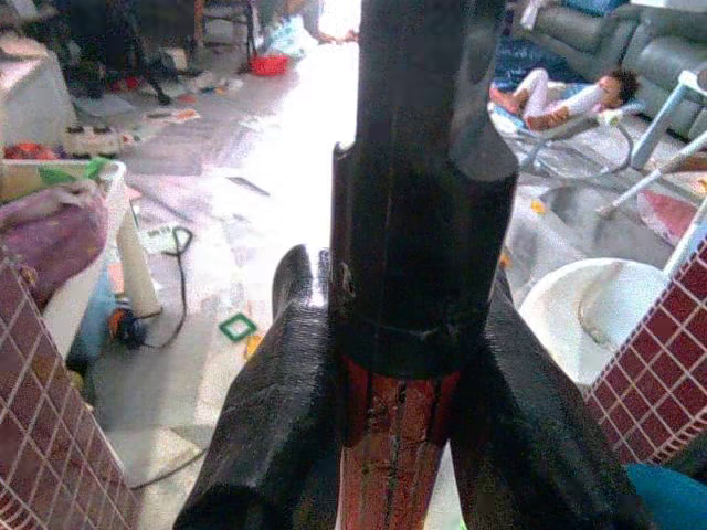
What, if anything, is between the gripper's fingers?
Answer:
a red and black handle-like object
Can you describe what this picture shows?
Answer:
A gripper with black fingers is around a red and black shaft in a cluttered, brightly lit room, with a child reclining in a low seat near a grey sofa.
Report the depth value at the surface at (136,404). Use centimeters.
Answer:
It's 92.8 centimeters away.
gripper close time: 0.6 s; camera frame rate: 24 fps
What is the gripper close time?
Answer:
0.6 s
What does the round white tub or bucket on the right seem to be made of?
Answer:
plastic
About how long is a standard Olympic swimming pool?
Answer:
50 metres
